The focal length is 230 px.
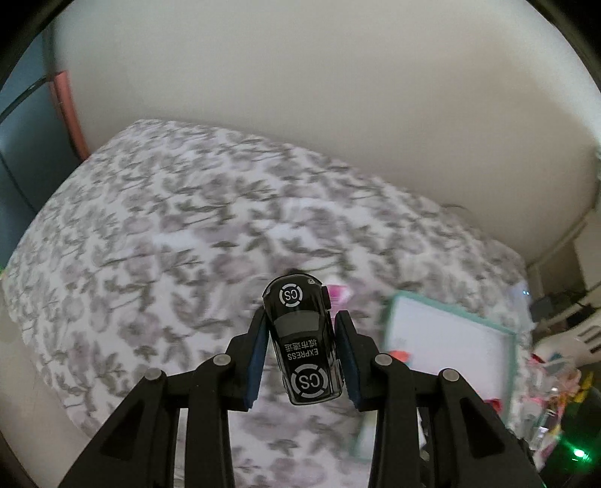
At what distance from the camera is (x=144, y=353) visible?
0.785 feet

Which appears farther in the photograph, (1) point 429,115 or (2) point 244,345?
(1) point 429,115

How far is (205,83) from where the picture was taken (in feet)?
1.46

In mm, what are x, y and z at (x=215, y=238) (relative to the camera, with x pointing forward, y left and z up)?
(339, 129, 29)

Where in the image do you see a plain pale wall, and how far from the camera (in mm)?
[301,94], 414 mm

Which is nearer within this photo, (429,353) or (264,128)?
(429,353)

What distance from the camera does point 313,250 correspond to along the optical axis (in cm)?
35.2

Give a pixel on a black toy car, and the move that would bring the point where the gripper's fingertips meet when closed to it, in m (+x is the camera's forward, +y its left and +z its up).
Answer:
[303,345], offset (-0.033, -0.002, -0.004)

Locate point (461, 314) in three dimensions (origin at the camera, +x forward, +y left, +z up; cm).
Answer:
(29.4, -25.8, -8.9)

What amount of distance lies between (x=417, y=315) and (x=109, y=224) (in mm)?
567

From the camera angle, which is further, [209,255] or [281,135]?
[281,135]

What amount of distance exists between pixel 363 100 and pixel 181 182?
1.328 ft

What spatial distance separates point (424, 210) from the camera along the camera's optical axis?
1.428 feet

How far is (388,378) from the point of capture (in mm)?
64

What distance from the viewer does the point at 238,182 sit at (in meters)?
0.41

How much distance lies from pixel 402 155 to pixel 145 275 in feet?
1.78

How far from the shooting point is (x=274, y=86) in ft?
1.37

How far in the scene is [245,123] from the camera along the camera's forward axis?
51.2cm

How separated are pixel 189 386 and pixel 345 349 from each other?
63mm
